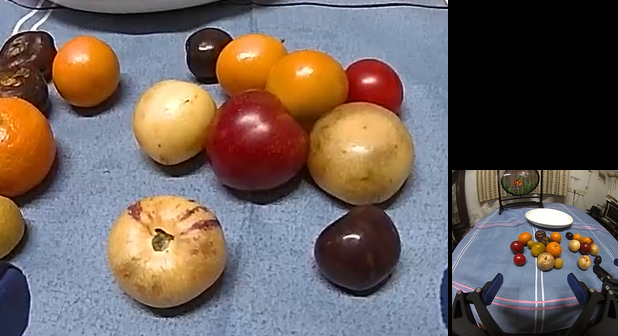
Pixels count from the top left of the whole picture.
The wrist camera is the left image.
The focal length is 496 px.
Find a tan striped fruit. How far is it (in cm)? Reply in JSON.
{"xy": [164, 251], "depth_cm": 15.9}
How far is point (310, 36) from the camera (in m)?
0.304
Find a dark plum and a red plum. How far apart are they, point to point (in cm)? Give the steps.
Dark plum: pixel (356, 248), depth ≈ 16.4 cm
Red plum: pixel (256, 139), depth ≈ 19.3 cm
Gap in the image plane ≈ 5.0 cm
Depth gap = 19.3 - 16.4 = 2.9 cm
Total distance = √(gap in the image plane² + depth gap²) = √(5.0² + 2.9²) = 5.8 cm
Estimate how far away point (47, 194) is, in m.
0.216
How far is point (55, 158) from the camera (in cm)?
23.3
